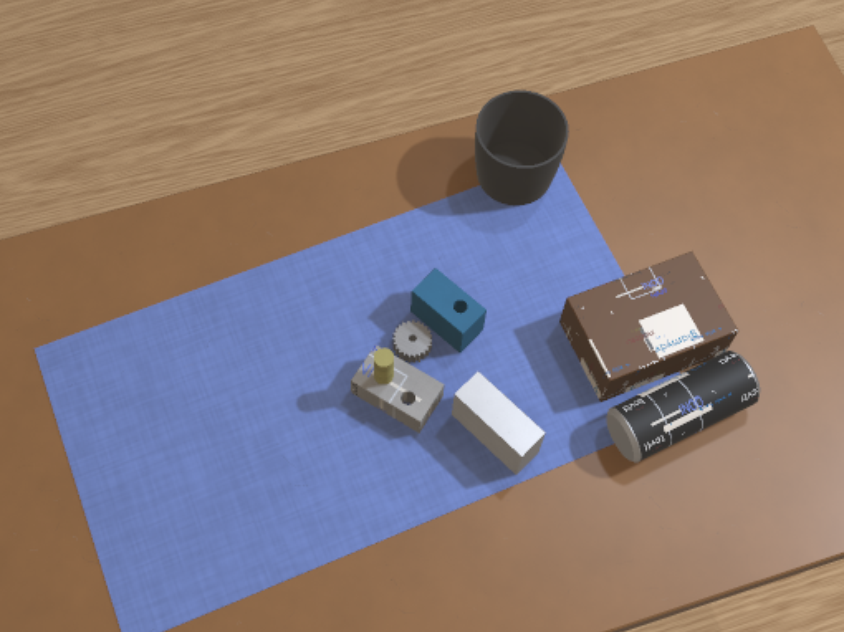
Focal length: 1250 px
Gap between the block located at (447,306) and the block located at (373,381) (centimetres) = 4.6
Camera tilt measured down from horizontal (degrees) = 66
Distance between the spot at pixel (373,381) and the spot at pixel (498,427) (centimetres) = 12.4
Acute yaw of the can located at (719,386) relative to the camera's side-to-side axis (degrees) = 27
